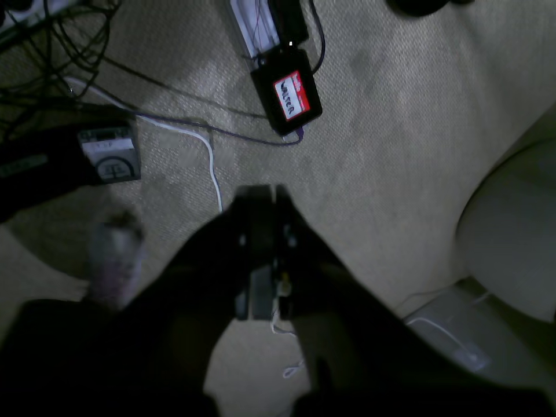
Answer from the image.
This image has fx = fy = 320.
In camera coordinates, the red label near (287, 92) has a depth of 0.593 meters.
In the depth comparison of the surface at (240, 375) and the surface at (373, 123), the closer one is the surface at (373, 123).
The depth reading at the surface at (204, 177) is 0.711 meters.
